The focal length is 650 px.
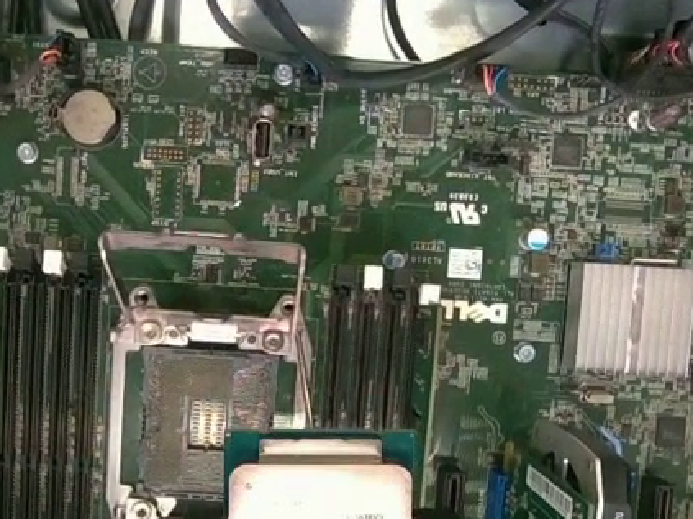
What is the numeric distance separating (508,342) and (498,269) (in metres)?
0.029

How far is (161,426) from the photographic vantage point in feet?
0.795

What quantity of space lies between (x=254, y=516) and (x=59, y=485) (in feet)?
0.453

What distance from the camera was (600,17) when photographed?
249 mm

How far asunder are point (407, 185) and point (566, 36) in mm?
90

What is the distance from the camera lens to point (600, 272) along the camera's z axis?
251 millimetres

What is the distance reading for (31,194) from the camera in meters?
0.238

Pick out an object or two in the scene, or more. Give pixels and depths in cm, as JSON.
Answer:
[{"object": "green circuit board", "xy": [416, 177], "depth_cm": 25.4}, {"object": "ribbed silver heat sink", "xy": [629, 316], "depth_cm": 25.3}, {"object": "round battery", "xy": [89, 117], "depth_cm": 23.5}]

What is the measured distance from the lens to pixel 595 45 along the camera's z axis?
9.89 inches

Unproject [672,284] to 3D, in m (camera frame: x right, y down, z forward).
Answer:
(0.123, 0.010, 0.257)

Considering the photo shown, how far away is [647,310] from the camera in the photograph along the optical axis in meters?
0.254

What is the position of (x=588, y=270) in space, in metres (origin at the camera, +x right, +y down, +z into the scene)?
(0.090, 0.005, 0.250)

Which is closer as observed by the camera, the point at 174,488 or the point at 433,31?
the point at 174,488

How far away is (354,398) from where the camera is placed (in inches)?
9.83

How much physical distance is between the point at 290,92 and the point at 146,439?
0.474 ft

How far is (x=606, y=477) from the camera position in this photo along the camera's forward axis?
0.192 meters
